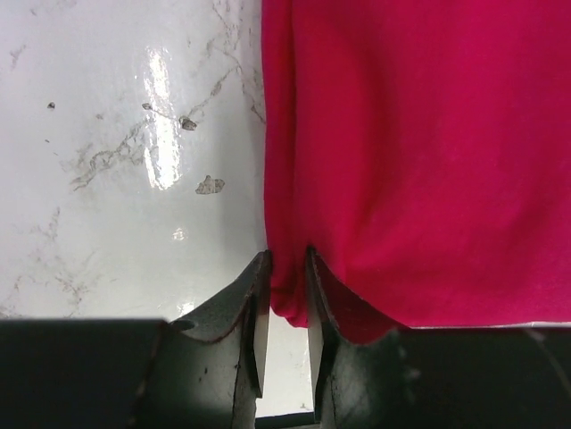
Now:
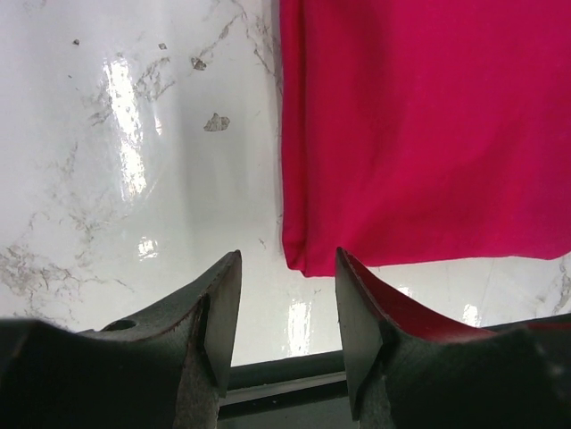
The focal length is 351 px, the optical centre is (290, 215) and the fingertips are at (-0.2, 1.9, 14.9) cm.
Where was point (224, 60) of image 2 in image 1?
[217, 119]
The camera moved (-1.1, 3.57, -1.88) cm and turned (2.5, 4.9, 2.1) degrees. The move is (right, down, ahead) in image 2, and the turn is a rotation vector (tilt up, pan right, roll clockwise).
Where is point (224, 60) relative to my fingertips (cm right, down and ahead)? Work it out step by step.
Match in image 1: (217, 119)
Lens distortion: small
With the camera's turn undone = (217, 119) rotated by (-2.5, -4.9, -2.1) degrees = (183, 137)
Disparity in y = 137 - 60 = 77 px
Pixels from centre = 137 - 215 = -78 px
Depth = (focal length * move down - pixels from centre * move ahead) / disparity = (351 * 3.57 - (-78) * (-1.88)) / 77 = (1253.07 - 146.64) / 77 = 1106.43 / 77 = 14.4 cm
Right of the camera = (x - centre x) * depth / focal length = (224 - 290) * 14.4 / 351 = -2.7 cm
Down from the camera = (y - centre y) * depth / focal length = (60 - 215) * 14.4 / 351 = -6.4 cm
From the fingertips = (right, down, depth) - fingertips = (-2.7, -6.4, 14.4) - (-0.2, 1.9, 14.9) = (-2.5, -8.3, -0.5) cm
Between the fingers? no
